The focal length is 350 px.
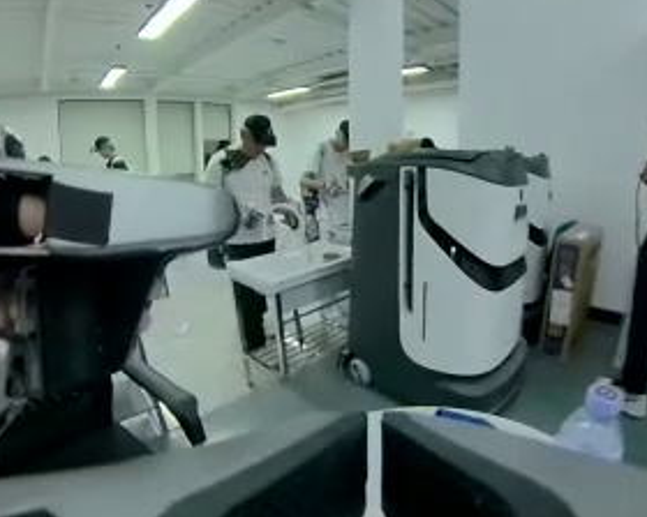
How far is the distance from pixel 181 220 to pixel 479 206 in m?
1.08

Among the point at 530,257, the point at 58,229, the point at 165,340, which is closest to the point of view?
the point at 58,229

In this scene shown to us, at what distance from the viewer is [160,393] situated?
596mm

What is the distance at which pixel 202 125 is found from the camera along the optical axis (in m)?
5.11

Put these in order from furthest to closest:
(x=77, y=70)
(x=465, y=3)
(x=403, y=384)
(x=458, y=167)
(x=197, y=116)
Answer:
(x=197, y=116), (x=77, y=70), (x=465, y=3), (x=403, y=384), (x=458, y=167)

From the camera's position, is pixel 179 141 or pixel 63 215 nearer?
pixel 63 215

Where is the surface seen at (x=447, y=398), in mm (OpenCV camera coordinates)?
(454, 534, 1214)

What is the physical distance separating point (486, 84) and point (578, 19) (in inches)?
28.89

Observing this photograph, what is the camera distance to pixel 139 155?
544.4cm

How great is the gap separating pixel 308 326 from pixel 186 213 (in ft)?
7.14

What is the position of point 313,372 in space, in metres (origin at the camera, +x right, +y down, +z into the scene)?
(-0.058, 0.568, 1.702)

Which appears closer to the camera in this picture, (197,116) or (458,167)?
(458,167)

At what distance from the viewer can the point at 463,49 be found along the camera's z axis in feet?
6.91

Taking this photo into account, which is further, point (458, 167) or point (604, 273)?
point (604, 273)

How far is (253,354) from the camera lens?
205.2 cm

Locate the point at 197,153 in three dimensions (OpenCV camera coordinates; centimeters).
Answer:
(-197.8, -160.4, 520.9)

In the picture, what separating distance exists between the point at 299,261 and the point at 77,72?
15.863ft

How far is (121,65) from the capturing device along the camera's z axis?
3831 millimetres

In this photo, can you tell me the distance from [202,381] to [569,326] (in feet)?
6.81

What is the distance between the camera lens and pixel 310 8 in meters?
2.61

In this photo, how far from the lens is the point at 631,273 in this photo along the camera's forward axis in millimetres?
1595

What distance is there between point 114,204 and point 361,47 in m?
1.96

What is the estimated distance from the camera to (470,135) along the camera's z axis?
2.21 meters
